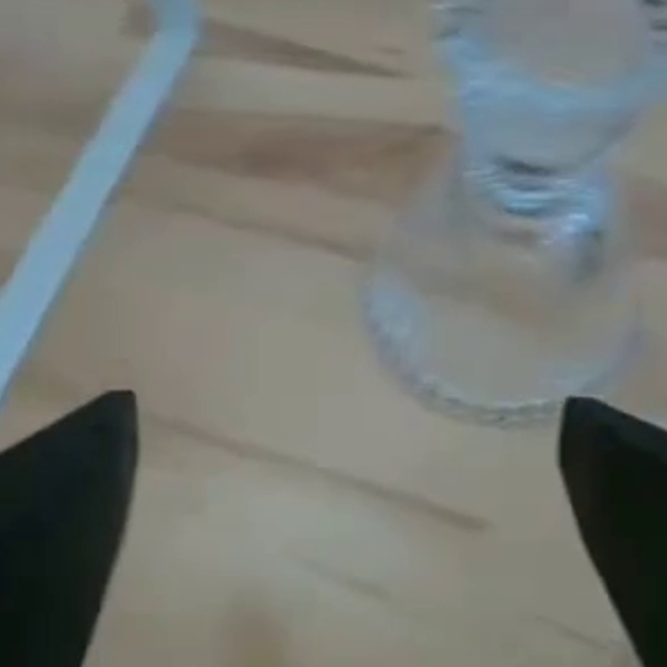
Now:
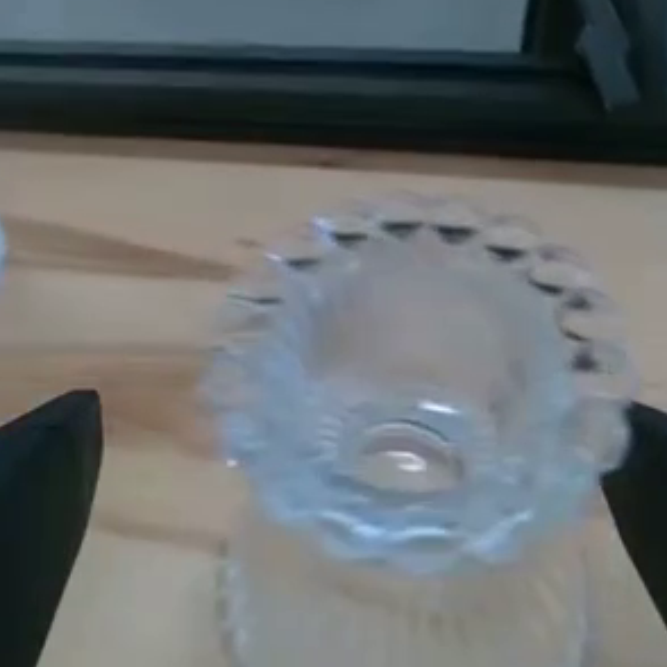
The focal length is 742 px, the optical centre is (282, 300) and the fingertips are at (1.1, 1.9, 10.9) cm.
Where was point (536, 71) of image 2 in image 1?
out of view
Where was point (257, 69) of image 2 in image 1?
out of view
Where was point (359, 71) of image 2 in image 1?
out of view
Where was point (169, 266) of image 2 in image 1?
[330, 63]
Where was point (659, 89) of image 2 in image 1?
out of view
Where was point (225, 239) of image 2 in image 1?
[375, 45]
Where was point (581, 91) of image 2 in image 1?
out of view
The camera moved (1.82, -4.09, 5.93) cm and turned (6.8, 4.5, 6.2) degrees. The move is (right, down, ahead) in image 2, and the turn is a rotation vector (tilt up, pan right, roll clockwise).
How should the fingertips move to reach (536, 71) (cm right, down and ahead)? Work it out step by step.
Same point in image 1: out of view, so can't triangulate
Depth by eye: about 19.4 cm
Right of the camera = (x - centre x) * depth / focal length = (536 - 282) * 19.4 / 742 = 6.6 cm
Down from the camera = (y - centre y) * depth / focal length = (71 - 300) * 19.4 / 742 = -6.0 cm
From the fingertips = (right, down, depth) - fingertips = (6.6, -6.0, 19.4) - (1.1, 1.9, 10.9) = (5.5, -7.9, 8.5) cm
Between the fingers? no
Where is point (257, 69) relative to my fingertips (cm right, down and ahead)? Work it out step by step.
Same point in image 1: out of view, so can't triangulate
Depth by eye: about 20.9 cm
Right of the camera = (x - centre x) * depth / focal length = (257 - 282) * 20.9 / 742 = -0.7 cm
Down from the camera = (y - centre y) * depth / focal length = (69 - 300) * 20.9 / 742 = -6.5 cm
From the fingertips = (right, down, depth) - fingertips = (-0.7, -6.5, 20.9) - (1.1, 1.9, 10.9) = (-1.8, -8.4, 10.0) cm
Between the fingers? no
